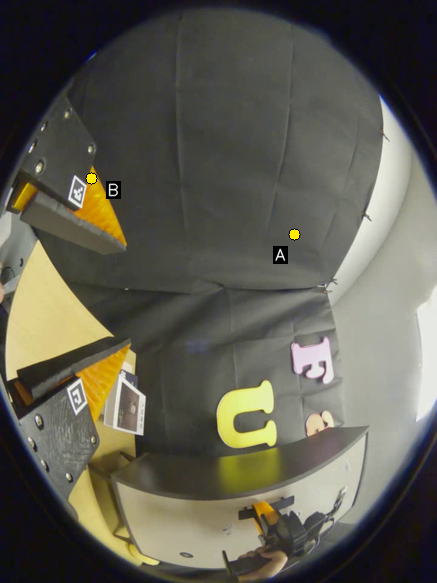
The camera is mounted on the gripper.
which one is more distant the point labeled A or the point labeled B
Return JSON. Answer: {"estimate": "point labeled A"}
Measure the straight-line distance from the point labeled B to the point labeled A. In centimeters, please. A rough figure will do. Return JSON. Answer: {"estimate_cm": 93}
